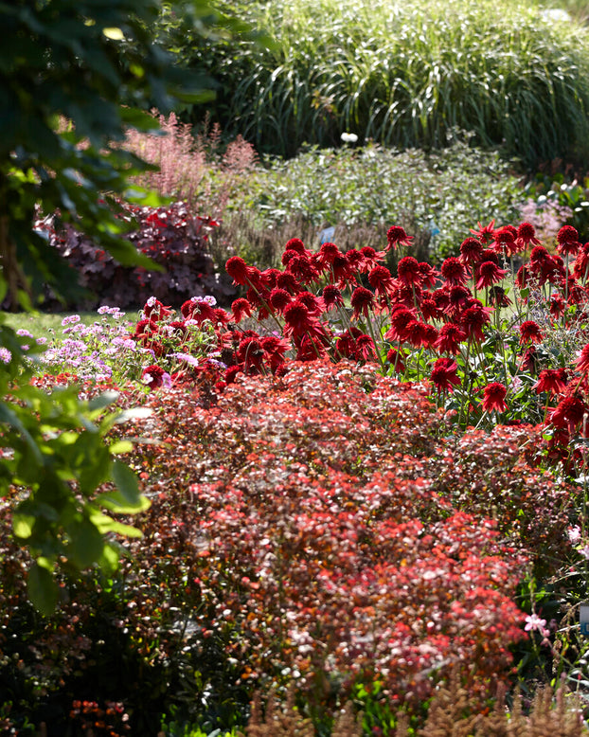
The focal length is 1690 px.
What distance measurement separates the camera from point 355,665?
3896mm

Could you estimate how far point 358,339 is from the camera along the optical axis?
7746mm

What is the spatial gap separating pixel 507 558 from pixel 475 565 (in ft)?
3.13

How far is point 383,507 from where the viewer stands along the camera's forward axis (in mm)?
5078

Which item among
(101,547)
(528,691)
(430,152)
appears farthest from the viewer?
(430,152)

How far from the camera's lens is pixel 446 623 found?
13.2 feet

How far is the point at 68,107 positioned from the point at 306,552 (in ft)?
6.84

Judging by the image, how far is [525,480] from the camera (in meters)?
5.82

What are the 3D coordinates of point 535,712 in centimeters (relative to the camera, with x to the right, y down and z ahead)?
(57, 82, 402)

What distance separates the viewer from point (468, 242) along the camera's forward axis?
771 cm

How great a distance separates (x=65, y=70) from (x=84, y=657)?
200 cm

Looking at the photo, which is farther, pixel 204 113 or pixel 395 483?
pixel 204 113

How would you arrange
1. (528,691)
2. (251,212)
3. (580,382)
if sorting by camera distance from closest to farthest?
(528,691) → (580,382) → (251,212)

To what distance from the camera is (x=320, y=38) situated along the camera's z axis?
1035 inches

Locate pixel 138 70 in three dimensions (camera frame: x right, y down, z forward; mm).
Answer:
(-313, -598, 3389)

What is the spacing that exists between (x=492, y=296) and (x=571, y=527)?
1.72 m

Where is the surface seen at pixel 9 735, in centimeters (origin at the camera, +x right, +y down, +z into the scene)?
(-77, 99, 455)

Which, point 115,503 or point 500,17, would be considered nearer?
point 115,503

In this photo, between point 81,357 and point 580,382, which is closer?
point 580,382

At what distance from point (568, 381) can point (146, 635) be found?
2.81m

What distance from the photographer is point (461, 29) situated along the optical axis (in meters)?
25.9

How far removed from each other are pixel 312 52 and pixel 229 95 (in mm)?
1663

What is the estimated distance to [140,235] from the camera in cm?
1502
